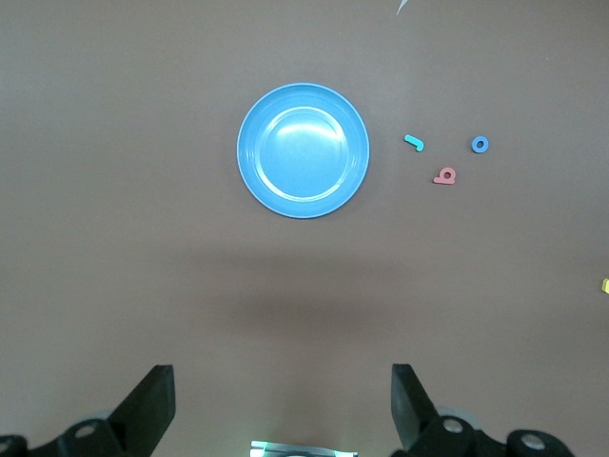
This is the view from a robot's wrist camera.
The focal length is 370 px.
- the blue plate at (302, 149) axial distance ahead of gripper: 41.7 cm
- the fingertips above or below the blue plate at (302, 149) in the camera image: below
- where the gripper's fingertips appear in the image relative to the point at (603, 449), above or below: above
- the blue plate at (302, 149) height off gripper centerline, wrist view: 15.3 cm up
